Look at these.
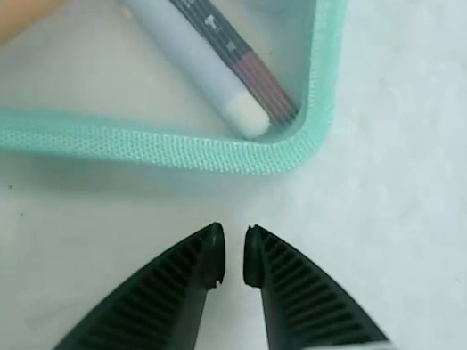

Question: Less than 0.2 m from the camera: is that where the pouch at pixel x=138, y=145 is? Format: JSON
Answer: {"estimate": true}

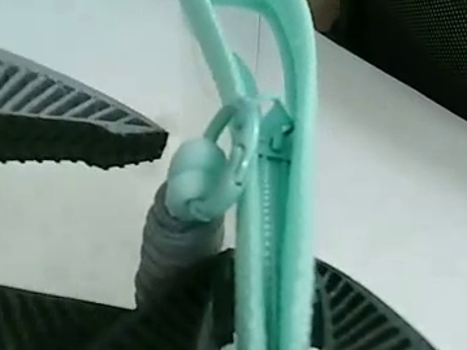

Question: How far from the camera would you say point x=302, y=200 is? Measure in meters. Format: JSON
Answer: {"estimate_m": 0.115}

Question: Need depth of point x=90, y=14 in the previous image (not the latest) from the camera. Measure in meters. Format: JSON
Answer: {"estimate_m": 0.173}

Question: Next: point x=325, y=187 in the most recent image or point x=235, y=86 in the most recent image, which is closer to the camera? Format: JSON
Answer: {"estimate": "point x=235, y=86 in the most recent image"}

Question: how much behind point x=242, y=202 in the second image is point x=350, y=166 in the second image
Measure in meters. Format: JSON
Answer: {"estimate_m": 0.284}

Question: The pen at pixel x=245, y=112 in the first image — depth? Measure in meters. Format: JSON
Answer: {"estimate_m": 0.157}

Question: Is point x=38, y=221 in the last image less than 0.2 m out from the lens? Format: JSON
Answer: {"estimate": false}

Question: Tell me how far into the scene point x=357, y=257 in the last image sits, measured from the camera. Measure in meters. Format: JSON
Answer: {"estimate_m": 0.351}

